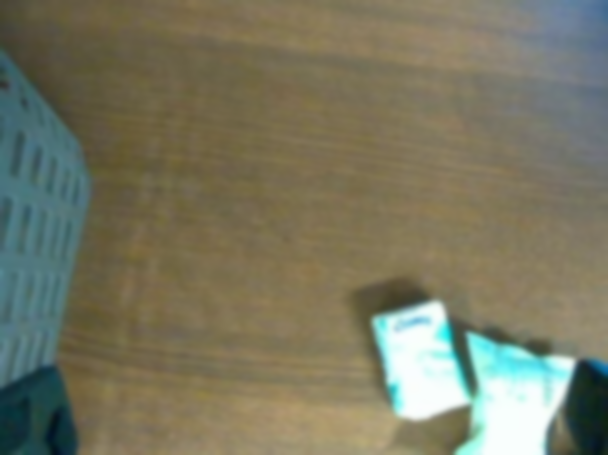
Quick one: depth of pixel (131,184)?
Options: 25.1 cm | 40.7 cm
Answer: 40.7 cm
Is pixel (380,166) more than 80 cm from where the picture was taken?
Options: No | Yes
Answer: No
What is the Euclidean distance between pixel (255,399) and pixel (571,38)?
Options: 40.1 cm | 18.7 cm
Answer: 40.1 cm
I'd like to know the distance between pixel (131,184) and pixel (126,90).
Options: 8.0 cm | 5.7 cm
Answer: 8.0 cm
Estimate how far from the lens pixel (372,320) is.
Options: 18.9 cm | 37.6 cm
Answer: 37.6 cm
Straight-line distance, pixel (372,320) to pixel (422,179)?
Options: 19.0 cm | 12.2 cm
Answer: 12.2 cm
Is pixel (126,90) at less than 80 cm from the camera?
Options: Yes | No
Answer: Yes
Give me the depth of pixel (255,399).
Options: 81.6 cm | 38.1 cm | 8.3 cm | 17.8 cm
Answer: 38.1 cm
